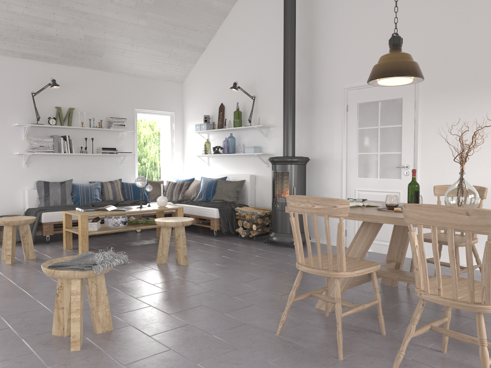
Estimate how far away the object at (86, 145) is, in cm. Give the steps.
Opposite edges: (85, 137), (86, 153)
Actual span: about 25.8 cm
Span in pixels = sqrt((86 - 85)^2 + (153 - 137)^2) = 16 px
Focal length: about 430 px
Distance from the camera = focal length * actual span / span in pixels = 430 * 25.8 / 16 = 693.4 cm
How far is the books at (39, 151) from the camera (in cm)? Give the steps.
Opposite edges: (27, 150), (53, 150)
Actual span: about 40.0 cm
Span in pixels = 53 - 27 = 26 px
Distance from the camera = focal length * actual span / span in pixels = 430 * 40.0 / 26 = 661.5 cm
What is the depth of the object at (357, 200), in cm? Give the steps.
Opposite edges: (347, 200), (367, 200)
Actual span: about 16.0 cm
Span in pixels = 367 - 347 = 20 px
Distance from the camera = focal length * actual span / span in pixels = 430 * 16.0 / 20 = 344.0 cm
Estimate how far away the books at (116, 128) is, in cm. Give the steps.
Opposite edges: (107, 128), (124, 128)
Actual span: about 29.4 cm
Span in pixels = 124 - 107 = 17 px
Distance from the camera = focal length * actual span / span in pixels = 430 * 29.4 / 17 = 743.6 cm
